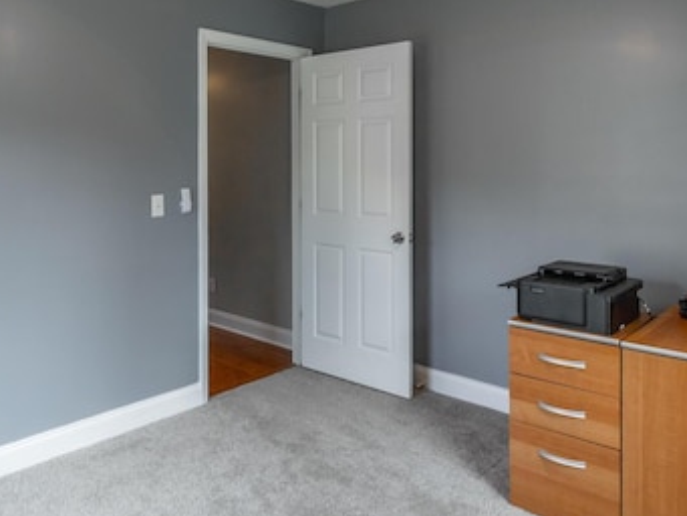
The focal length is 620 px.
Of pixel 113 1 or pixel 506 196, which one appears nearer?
pixel 113 1

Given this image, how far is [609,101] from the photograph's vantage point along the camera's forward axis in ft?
9.92

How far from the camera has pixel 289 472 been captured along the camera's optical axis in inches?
109

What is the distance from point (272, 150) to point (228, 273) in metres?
1.11

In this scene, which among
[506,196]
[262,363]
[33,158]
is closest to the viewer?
[33,158]

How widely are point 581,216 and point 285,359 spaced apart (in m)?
2.11

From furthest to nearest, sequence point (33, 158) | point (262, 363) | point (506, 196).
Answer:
point (262, 363)
point (506, 196)
point (33, 158)

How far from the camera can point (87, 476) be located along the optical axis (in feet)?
8.70

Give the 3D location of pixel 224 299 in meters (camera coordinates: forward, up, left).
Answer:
(4.94, -0.32, 0.97)

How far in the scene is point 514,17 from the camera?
10.6 ft

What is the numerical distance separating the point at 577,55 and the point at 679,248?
3.32 feet

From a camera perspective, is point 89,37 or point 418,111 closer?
point 89,37

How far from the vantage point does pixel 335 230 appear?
3.83 m

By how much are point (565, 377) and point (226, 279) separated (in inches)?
119

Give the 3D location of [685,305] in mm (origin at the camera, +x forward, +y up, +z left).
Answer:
(2638, -174, -1329)

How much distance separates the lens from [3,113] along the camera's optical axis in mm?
2442

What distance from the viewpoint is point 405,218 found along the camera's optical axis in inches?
138

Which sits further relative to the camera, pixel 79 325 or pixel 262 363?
pixel 262 363

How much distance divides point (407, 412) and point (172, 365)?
1.29m

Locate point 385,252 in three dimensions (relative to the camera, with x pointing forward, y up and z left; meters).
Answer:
(3.63, 0.04, -0.23)

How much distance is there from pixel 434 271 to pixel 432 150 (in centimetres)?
70

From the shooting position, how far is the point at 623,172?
119 inches

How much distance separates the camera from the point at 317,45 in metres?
3.99
